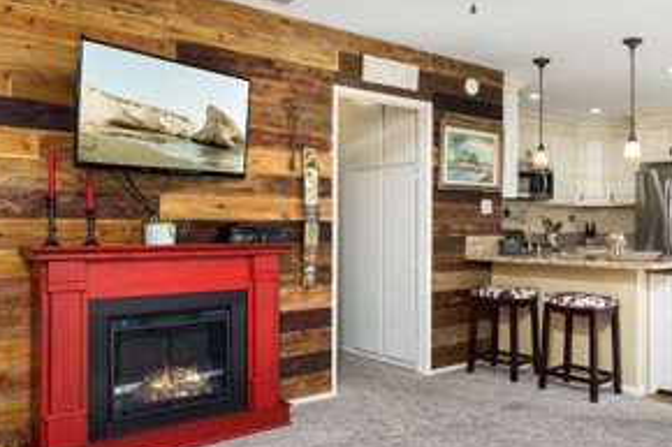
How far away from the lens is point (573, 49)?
4.54 metres

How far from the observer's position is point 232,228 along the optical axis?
3845mm

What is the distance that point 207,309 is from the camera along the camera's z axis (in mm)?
3701

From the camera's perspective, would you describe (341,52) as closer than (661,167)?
Yes

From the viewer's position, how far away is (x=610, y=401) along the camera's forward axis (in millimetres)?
3810

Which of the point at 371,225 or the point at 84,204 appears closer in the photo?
the point at 84,204

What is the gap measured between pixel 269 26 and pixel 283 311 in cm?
176

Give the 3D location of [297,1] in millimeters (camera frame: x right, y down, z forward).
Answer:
(-182, -1299, 3967)

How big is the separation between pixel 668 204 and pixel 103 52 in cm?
541

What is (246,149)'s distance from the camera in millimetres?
4013

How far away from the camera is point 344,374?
508 centimetres

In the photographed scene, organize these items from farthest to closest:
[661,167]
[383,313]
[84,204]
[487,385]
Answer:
[661,167] > [383,313] > [487,385] > [84,204]

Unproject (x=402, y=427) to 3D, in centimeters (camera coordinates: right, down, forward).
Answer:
(39, 115, 364)

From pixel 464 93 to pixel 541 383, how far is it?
2309 mm

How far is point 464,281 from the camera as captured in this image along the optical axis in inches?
200

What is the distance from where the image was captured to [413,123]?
4975mm

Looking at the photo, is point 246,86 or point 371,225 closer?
point 246,86

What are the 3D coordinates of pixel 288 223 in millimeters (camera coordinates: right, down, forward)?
(-252, 3, 4238)

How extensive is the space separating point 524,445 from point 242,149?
224 cm

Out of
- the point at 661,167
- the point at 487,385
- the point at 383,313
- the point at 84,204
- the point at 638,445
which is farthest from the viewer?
the point at 661,167

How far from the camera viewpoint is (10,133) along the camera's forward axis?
3.49 meters

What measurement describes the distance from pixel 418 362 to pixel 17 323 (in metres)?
2.63

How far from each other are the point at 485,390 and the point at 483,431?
0.90 metres
